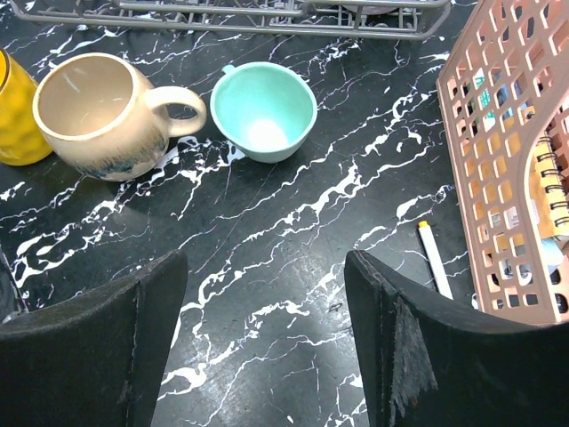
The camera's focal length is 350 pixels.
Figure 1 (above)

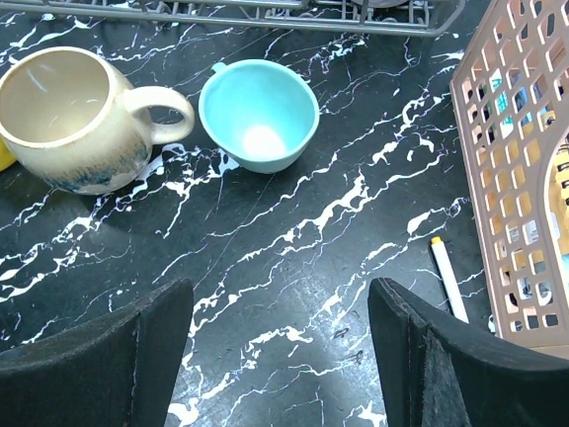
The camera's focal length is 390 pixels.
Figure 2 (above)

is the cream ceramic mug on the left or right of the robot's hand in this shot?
left

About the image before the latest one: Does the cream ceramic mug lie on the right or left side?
left

